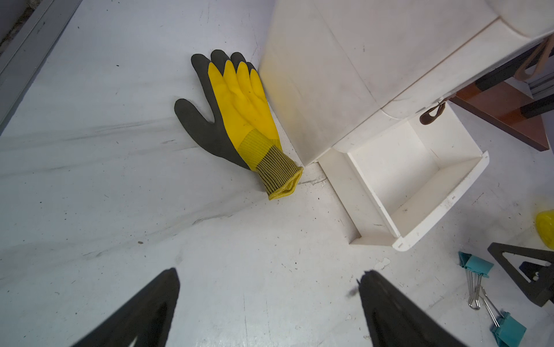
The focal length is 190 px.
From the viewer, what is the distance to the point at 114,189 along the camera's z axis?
0.231 m

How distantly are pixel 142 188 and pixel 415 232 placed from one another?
0.341 m

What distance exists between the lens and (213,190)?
26.1 cm

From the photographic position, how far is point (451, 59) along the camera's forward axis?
0.119 m

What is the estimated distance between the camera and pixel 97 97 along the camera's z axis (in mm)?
255

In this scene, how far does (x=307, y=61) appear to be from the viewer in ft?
0.715

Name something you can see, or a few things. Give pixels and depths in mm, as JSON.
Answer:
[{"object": "yellow glove", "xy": [239, 111], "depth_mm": 278}]

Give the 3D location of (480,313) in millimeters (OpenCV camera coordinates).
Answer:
(346, 222, 322)

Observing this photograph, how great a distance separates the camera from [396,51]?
0.463ft

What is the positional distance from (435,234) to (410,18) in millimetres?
356

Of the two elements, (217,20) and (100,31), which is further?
(217,20)

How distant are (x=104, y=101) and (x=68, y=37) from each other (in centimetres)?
10.6

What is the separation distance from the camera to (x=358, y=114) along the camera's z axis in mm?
188

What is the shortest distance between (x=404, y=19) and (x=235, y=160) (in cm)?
21.1

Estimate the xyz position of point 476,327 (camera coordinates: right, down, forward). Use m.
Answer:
(0.329, 0.237, 0.313)

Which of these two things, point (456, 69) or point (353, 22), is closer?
point (456, 69)

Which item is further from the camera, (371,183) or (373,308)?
(371,183)

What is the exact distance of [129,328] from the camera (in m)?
0.065
